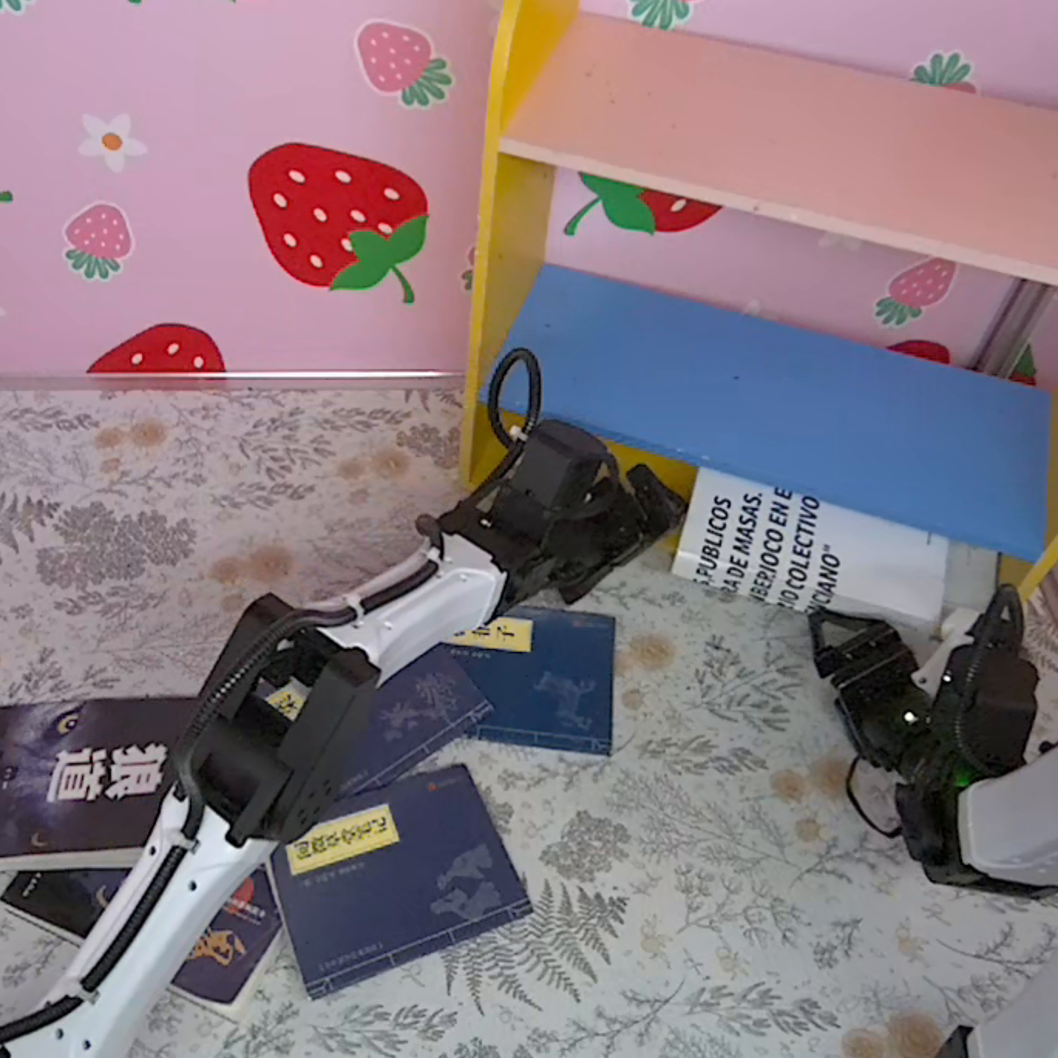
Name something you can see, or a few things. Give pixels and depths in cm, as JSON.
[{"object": "black book white chinese title", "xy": [20, 788], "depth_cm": 91.6}]
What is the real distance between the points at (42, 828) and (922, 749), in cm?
67.2
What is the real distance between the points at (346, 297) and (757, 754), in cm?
60.7
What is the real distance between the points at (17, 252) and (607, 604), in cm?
68.7
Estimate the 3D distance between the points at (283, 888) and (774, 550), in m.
0.505
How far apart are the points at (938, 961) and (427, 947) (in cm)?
38.8
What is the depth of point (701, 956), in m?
0.856
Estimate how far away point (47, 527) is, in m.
1.119
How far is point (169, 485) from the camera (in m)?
1.154
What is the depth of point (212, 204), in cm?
111.7
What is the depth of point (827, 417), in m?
1.026
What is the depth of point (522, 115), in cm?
87.6
